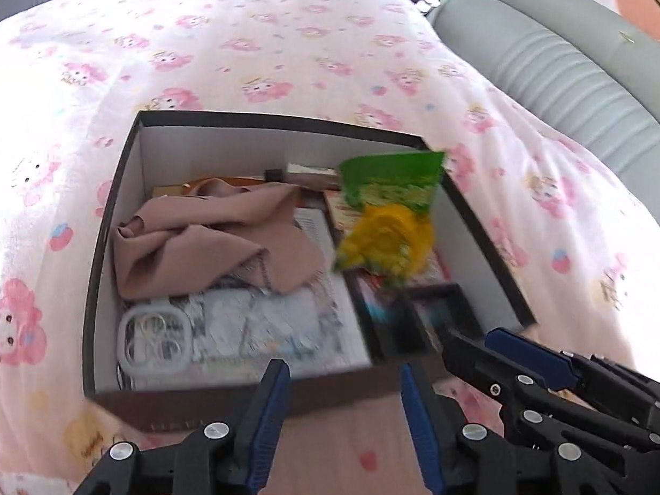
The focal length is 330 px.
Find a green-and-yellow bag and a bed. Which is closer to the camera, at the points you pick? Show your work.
Green-and-yellow bag: at (390, 215), depth ≈ 27.0 cm
Bed: at (291, 54), depth ≈ 48.0 cm
Comparison: 27.0 < 48.0
Closer: green-and-yellow bag
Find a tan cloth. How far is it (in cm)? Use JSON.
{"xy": [216, 242], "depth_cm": 21.6}
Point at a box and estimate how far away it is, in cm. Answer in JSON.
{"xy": [116, 279], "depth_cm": 17.9}
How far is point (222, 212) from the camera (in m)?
0.229
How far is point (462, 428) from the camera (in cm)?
7.8
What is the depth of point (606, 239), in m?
0.352
